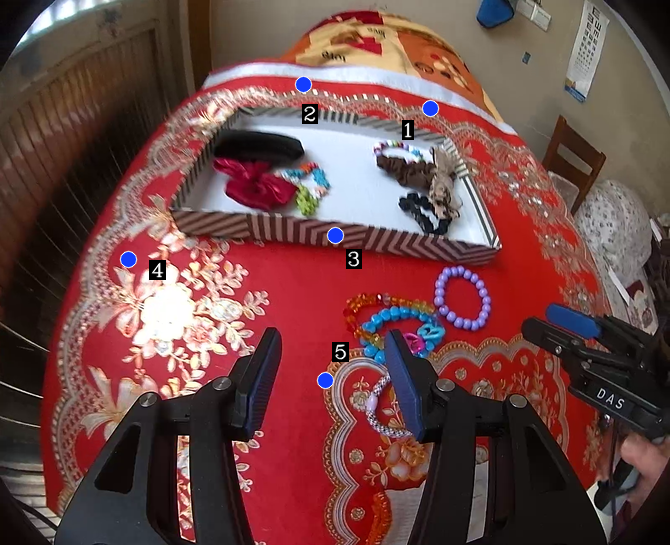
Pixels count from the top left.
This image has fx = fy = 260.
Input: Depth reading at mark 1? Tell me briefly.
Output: Somewhere near 39.5cm.
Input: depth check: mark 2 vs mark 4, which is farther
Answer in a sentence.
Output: Mark 2 is the more distant one.
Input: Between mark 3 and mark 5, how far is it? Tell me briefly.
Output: Approximately 11.9cm.
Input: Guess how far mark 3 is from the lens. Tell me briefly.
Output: Somewhere near 22.1cm.
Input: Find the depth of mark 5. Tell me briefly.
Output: 17.9cm.
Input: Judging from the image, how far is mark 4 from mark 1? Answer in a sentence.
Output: That's roughly 53.4cm.
